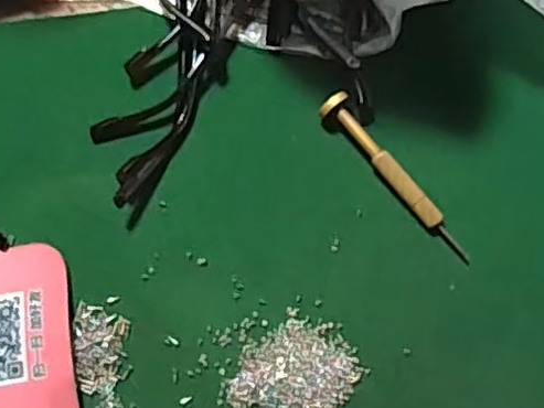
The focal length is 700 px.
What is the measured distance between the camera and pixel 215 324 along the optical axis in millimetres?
310

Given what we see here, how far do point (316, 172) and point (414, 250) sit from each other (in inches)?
2.27

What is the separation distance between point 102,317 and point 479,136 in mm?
192

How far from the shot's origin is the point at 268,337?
0.31 meters

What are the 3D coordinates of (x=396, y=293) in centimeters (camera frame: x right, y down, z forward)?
(5.6, 4.0, 31.3)

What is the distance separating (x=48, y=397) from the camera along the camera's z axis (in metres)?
0.30

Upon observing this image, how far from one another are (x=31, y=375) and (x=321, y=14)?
0.21 meters

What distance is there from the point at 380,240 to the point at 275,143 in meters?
0.07

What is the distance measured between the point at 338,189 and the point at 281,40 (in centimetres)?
7.9

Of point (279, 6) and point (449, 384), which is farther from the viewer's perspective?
point (279, 6)

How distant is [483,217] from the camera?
0.32 m

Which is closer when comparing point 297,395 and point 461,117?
point 297,395

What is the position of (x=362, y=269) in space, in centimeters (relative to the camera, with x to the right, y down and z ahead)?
(4.1, 3.0, 31.6)

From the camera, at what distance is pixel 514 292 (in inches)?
12.27

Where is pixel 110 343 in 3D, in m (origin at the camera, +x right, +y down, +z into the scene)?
(-0.071, 0.061, 0.309)

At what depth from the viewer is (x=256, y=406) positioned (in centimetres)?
30.1

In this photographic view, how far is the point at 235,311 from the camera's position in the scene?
0.31m

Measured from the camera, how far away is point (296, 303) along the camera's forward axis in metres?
0.31

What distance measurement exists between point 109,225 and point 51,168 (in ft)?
0.13

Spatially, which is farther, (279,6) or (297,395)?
(279,6)

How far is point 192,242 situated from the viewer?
1.048 feet
